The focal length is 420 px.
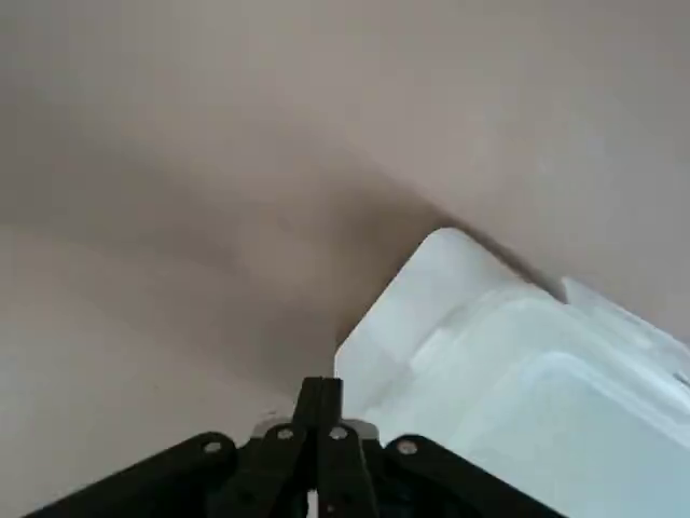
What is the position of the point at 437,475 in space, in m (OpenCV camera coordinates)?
(0.020, 0.046, 0.091)

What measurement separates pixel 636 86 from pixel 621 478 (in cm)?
22.2

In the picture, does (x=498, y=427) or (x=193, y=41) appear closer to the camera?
(x=498, y=427)

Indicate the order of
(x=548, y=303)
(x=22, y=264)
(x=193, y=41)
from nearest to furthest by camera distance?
1. (x=548, y=303)
2. (x=193, y=41)
3. (x=22, y=264)

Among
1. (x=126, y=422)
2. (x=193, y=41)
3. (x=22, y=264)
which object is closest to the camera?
(x=193, y=41)

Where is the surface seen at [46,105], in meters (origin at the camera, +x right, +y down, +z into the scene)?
(-0.164, -0.088, 0.227)

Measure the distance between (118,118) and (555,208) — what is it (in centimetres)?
27.2

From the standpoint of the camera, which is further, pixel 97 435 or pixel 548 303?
pixel 97 435

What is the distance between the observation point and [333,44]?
0.226m

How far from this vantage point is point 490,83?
0.239 metres

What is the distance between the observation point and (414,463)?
0.096 metres

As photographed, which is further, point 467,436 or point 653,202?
point 653,202

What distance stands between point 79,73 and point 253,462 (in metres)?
0.230

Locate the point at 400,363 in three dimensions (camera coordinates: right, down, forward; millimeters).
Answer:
(26, 47, 201)

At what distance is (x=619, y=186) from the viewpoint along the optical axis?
0.270 m

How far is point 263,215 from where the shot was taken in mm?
261

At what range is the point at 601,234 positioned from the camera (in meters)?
0.283

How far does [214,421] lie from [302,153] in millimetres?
216

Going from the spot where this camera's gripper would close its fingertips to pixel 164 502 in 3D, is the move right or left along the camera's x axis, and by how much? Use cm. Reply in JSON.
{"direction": "left", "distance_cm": 3.2}

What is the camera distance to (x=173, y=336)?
291 millimetres

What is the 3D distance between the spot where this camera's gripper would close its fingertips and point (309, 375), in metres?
0.161

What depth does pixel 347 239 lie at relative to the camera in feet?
0.890

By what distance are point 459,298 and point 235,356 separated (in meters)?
0.180

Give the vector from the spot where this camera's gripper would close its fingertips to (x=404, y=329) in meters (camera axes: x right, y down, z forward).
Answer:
(0.039, -0.017, 0.063)

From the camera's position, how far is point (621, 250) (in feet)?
0.950

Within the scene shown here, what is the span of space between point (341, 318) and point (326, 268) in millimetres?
41

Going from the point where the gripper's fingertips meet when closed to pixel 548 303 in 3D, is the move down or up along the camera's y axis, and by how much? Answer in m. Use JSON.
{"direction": "up", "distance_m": 0.035}
